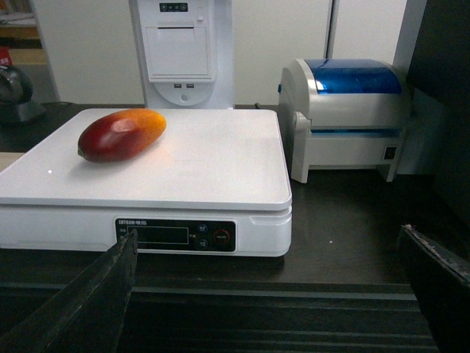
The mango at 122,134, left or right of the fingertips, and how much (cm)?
Left 14.6 centimeters.
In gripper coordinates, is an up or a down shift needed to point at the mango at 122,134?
Down.
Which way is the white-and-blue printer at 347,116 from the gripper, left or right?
Right.
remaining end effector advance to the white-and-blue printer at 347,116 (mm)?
About 370 millimeters.
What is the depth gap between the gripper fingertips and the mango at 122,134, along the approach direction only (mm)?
About 271 millimeters.
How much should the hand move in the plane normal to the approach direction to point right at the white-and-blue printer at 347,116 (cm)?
Right 15.1 centimeters, down 9.6 centimeters.
